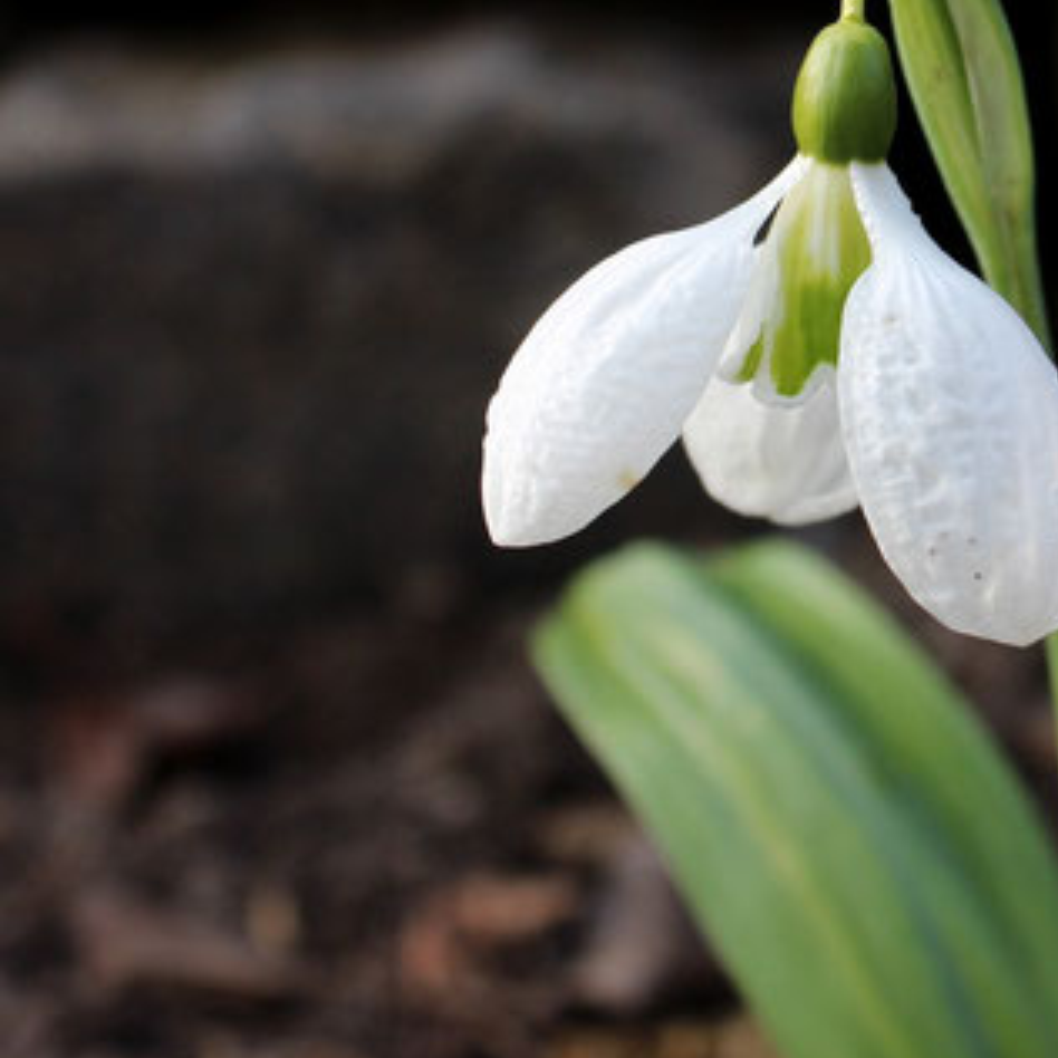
Work out how far the white petal at pixel x=962, y=436 is from the camera's viewpoint. Answer in a sentence. The camera is 146 millimetres from the white petal at pixel x=962, y=436.
